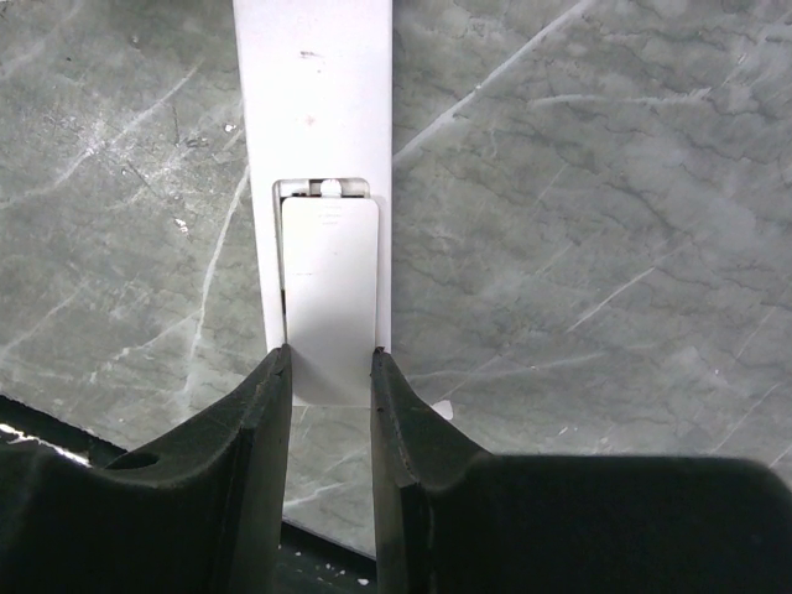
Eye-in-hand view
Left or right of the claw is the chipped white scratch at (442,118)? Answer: right
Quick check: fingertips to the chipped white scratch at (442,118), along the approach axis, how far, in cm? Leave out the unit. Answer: 4.8
